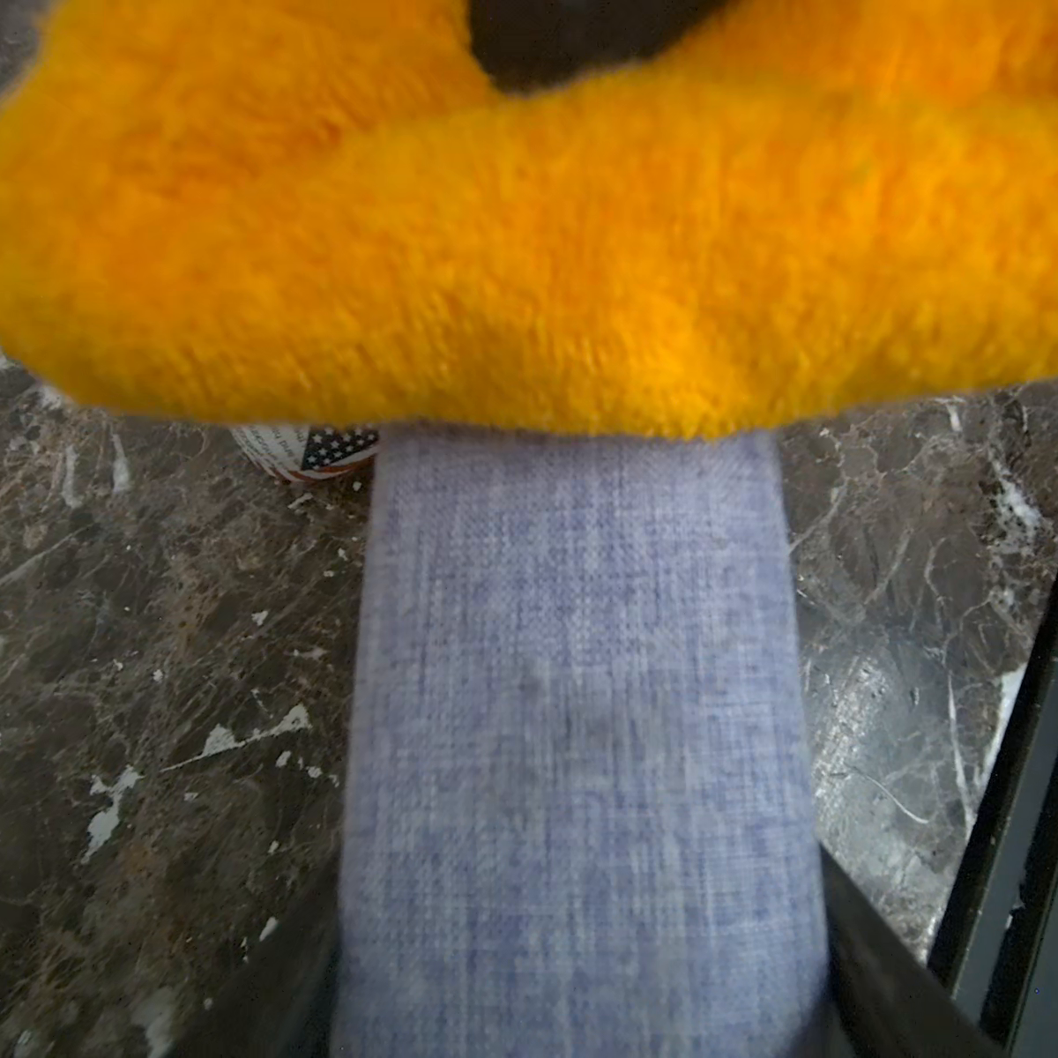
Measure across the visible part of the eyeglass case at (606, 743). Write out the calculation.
Actual size ≈ 5.6 cm
Edges: (349, 743), (806, 743)
Size in the image = 806 - 349 = 457 px
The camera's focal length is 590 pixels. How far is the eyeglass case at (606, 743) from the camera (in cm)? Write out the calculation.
Distance = focal length * actual size / size in the image = 590 * 5.6 / 457 = 7.2 cm
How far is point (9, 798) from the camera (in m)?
0.175
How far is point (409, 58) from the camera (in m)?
0.066
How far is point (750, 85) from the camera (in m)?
0.060
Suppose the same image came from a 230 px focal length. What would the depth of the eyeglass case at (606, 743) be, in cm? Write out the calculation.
Distance = focal length * actual size / size in the image = 230 * 5.6 / 457 = 2.8 cm
